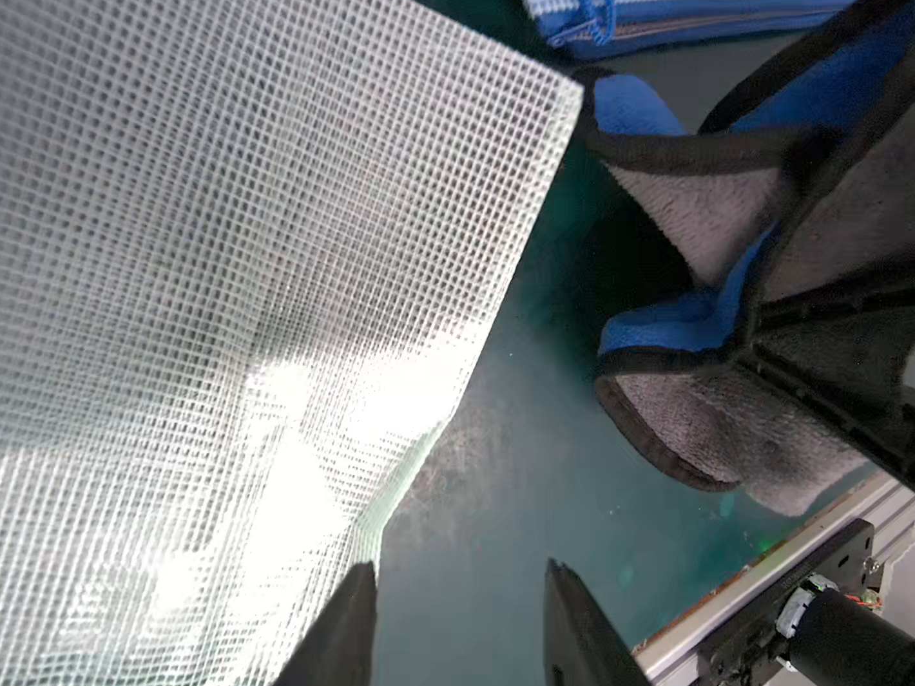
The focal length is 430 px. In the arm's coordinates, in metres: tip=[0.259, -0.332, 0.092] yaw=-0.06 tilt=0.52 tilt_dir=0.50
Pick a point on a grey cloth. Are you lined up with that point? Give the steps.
Grey cloth: at (858, 195)
Going straight down, the gripper lands at: (379, 454)
Gap right in the image: about 0.088 m
Gap up in the image: about 0.081 m
Image right, in the arm's axes = (cos(yaw), sin(yaw)) = (cos(-0.06), sin(-0.06)) = (0.998, -0.060)
Image up, in the arm's axes = (-sin(yaw), cos(yaw)) = (0.060, 0.998)
Move = gap right * image right + gap up * image up = 0.088 * (0.998, -0.060) + 0.081 * (0.060, 0.998) = (0.093, 0.076) m
New position = tip + move = (0.259, -0.332) + (0.093, 0.076) = (0.352, -0.256) m
Length of the move = sqrt(0.093^2 + 0.076^2) = 0.120 m
Lined up (within 0.02 m)? 0.120 >= 0.02, so no
